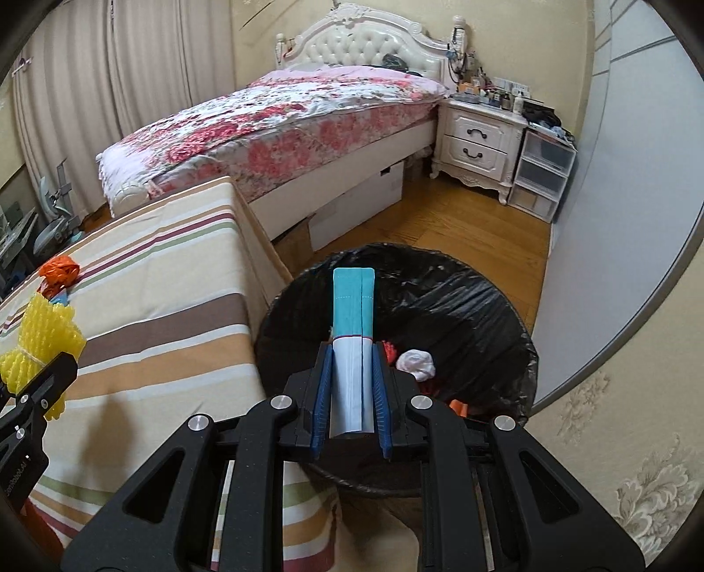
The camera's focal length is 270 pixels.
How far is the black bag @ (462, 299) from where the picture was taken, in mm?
~295 millimeters
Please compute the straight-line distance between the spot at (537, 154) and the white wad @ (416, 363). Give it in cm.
~156.6 centimeters
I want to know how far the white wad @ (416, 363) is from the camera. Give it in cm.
~28.6 centimeters
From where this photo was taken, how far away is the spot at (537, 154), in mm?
~1163 millimeters
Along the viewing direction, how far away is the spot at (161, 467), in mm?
~44 millimeters
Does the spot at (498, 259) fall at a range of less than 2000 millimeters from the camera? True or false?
true
